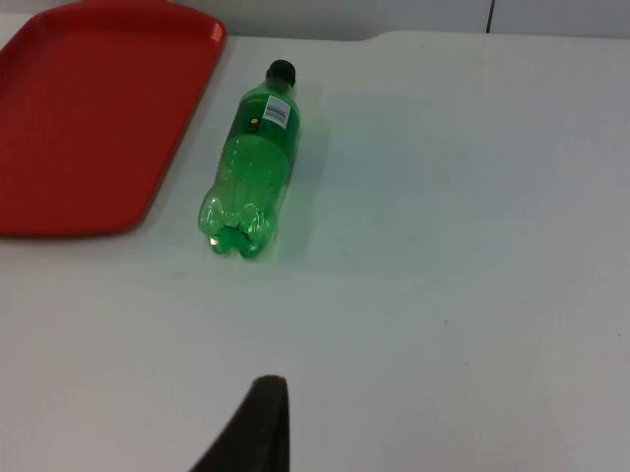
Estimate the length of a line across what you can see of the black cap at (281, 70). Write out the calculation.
True size ≈ 2.6 cm
Opposite edges: (270, 67), (294, 75)
Size in the image = √((294 - 270)² + (75 - 67)²) = 25 px
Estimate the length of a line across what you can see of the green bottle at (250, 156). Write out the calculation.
True size ≈ 6.1 cm
Opposite edges: (223, 149), (290, 166)
Size in the image = √((290 - 223)² + (166 - 149)²) = 69 px
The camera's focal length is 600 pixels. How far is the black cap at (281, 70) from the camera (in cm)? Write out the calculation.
Depth = focal length × true size / size in the image = 600 × 2.6 / 25 = 62.4 cm
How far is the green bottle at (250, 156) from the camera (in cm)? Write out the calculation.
Depth = focal length × true size / size in the image = 600 × 6.1 / 69 = 53.0 cm
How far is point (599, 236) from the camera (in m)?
0.510
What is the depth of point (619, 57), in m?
0.678
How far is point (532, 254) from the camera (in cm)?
50.1
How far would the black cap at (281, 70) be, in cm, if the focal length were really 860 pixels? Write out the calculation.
Depth = focal length × true size / size in the image = 860 × 2.6 / 25 = 89.4 cm
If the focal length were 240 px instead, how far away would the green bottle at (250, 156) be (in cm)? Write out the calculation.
Depth = focal length × true size / size in the image = 240 × 6.1 / 69 = 21.2 cm
